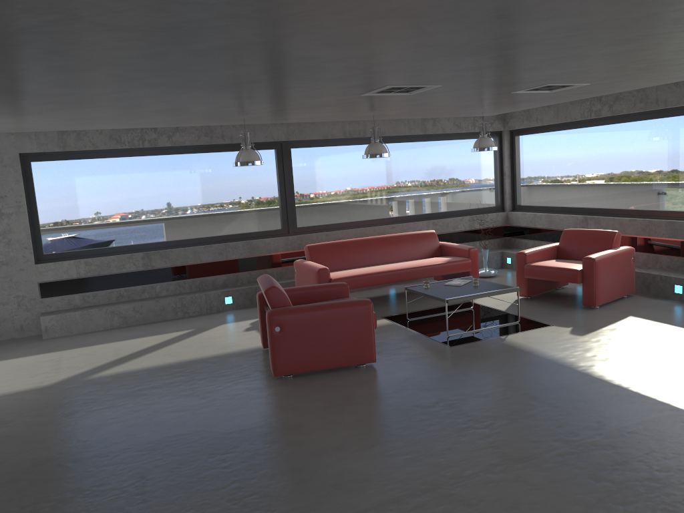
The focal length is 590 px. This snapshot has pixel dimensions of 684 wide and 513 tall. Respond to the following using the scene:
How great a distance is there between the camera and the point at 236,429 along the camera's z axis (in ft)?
15.1

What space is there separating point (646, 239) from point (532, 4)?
258 inches

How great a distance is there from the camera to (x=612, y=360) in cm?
556

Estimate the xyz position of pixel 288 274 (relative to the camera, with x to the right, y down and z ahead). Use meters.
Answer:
(-0.86, 0.29, 9.46)

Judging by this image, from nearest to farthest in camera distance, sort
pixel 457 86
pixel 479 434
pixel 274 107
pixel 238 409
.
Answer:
pixel 479 434
pixel 238 409
pixel 457 86
pixel 274 107

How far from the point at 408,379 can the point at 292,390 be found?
107 cm

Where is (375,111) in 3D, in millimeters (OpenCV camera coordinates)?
(426, -1828, 7487)

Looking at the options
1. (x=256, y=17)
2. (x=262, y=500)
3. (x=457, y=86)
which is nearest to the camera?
(x=256, y=17)

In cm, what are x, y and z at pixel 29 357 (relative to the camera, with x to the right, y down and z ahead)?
(-371, 120, 703)

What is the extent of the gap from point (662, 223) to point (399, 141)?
4226 millimetres

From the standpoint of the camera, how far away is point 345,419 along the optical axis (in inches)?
183

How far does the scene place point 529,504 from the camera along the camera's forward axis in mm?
3336

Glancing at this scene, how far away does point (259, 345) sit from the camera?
22.5 feet

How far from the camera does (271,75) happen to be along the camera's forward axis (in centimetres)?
423

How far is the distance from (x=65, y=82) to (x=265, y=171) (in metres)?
5.38

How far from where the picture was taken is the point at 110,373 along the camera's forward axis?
6208mm

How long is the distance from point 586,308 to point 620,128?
2993mm

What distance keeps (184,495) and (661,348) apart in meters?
4.66

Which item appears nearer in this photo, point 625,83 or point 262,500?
point 262,500

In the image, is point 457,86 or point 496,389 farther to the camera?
point 457,86

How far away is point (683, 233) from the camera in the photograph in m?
7.80

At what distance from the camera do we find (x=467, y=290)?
23.1 feet

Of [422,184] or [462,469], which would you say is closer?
[462,469]
